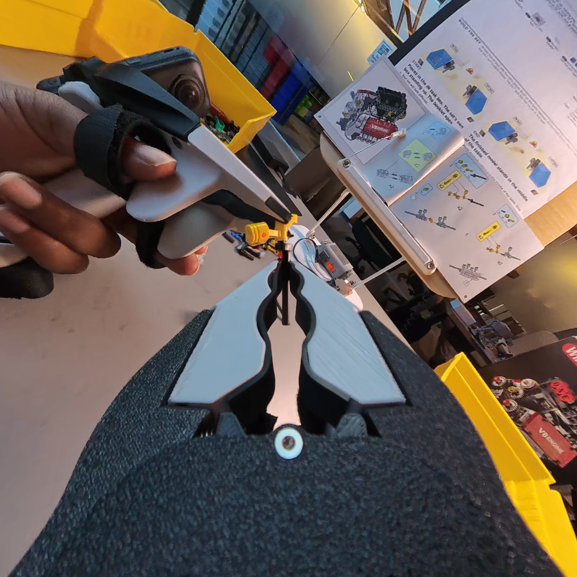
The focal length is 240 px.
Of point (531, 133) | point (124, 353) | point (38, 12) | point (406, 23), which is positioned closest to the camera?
point (124, 353)

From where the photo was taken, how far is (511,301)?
3384 mm

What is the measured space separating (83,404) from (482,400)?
22.04 inches

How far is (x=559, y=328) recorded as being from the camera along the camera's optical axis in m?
3.127

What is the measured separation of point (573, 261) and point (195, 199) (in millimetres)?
4710

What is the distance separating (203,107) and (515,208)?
16.12 inches

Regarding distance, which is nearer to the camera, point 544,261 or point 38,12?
point 38,12

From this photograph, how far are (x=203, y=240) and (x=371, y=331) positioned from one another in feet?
0.367

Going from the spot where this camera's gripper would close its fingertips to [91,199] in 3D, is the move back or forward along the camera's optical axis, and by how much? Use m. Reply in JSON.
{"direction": "back", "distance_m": 0.021}

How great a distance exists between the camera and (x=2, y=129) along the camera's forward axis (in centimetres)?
10.8

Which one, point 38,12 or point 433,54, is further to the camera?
point 433,54

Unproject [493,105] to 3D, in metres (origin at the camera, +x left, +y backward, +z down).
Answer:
(-0.280, -0.331, -0.251)

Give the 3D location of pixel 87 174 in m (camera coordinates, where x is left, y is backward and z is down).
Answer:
(0.094, -0.113, -0.053)

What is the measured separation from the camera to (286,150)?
390.8 cm

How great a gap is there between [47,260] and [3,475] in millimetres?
103

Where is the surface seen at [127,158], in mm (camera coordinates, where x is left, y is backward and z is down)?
(76, -114, -61)

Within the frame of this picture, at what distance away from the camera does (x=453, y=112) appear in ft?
1.108

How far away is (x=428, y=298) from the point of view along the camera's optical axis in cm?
181.1

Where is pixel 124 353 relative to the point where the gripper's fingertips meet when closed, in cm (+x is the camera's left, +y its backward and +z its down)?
(11.8, -2.1, 6.1)

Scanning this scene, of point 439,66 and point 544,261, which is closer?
point 439,66

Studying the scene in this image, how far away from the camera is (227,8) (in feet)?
14.115

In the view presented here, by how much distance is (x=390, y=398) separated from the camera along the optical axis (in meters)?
0.065

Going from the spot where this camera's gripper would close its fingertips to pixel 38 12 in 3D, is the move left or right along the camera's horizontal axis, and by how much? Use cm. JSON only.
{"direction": "left", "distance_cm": 27.1}

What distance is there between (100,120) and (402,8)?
5431mm

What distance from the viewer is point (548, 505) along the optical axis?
32.9 cm

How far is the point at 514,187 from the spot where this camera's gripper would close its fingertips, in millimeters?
380

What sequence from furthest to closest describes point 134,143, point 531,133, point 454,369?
1. point 454,369
2. point 531,133
3. point 134,143
